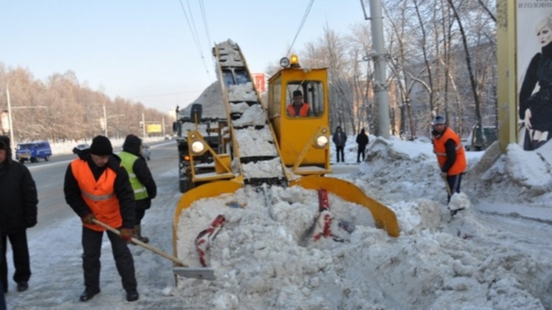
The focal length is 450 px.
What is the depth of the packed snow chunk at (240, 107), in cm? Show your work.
Edge pixels: (229, 108), (249, 106)
Real span ≈ 38.3 cm
Span in the image = √((249 - 229)² + (108 - 106)²) = 20 px
Distance from the camera = focal length · real span / span in the image = 450 · 38.3 / 20 = 861.8 cm
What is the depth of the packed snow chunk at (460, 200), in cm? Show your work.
Edge pixels: (448, 204), (470, 204)
Real span ≈ 33.5 cm
Span in the image = 470 - 448 = 22 px
Distance from the camera = focal length · real span / span in the image = 450 · 33.5 / 22 = 685.2 cm
